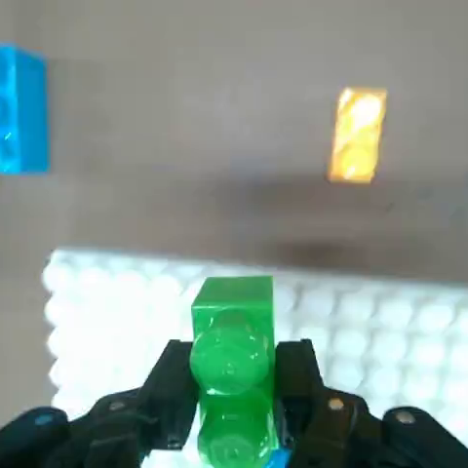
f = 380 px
- Does the orange block at <359, 134> fit in 2 cm of space side to side? Write 1 for yes and 0 for no.
- 0
- Sanity check: how long is the orange block at <359, 134> really?
- Probably 6.3 cm.
- Okay, the green block at <234, 367> versus the blue block at <3, 106>: which one's closer to the camera?
- The green block is in front.
